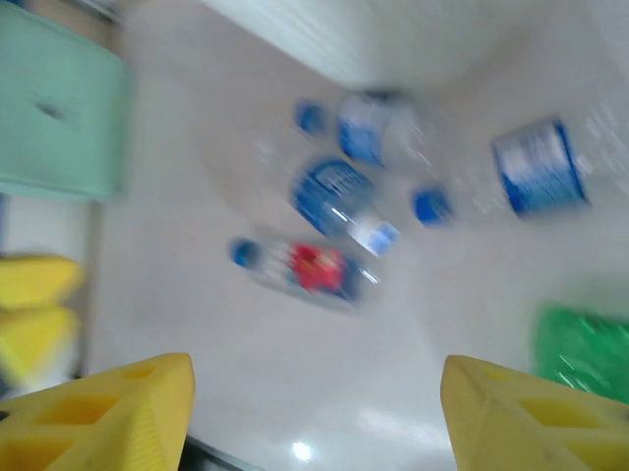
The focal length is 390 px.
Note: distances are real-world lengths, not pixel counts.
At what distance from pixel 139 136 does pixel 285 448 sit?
532mm

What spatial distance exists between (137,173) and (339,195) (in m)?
0.450

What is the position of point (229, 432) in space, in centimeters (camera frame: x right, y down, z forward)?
(-9.7, 23.0, 44.9)

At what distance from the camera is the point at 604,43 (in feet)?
0.882

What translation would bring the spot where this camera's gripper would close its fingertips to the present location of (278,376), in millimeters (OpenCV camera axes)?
(-38, 117, 319)

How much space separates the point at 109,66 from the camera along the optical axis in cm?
64.5

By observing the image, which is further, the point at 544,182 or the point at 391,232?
the point at 391,232

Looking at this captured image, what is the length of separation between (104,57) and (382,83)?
546 millimetres

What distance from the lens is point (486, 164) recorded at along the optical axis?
30.8 centimetres

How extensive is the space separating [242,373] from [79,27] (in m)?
0.734

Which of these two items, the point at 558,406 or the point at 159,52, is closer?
the point at 558,406

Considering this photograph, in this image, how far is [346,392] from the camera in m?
0.363

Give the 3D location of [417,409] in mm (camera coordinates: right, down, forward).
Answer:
(87, 146, 321)

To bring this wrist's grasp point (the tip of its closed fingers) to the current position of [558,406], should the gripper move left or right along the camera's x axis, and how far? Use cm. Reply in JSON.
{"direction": "right", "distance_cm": 4.4}

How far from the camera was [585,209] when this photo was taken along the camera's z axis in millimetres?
266

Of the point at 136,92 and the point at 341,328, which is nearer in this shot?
the point at 341,328

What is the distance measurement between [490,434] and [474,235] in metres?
0.259

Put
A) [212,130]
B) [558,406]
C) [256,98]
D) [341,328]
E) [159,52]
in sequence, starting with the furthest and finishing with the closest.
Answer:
[159,52] > [212,130] > [256,98] > [341,328] > [558,406]

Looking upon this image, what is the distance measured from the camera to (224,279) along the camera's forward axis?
1.578 ft

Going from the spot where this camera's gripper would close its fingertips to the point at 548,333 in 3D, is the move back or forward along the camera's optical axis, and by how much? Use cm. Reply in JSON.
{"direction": "forward", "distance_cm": 14.0}

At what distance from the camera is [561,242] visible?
27.2cm

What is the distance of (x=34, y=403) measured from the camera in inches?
2.64

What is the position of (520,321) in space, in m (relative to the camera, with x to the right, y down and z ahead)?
(0.153, 0.063, 0.283)

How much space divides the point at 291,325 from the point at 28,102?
0.501 metres

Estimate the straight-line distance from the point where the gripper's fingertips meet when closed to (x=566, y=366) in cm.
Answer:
19.8

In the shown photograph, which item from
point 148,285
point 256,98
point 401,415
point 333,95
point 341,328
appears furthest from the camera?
point 148,285

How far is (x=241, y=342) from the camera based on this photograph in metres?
0.452
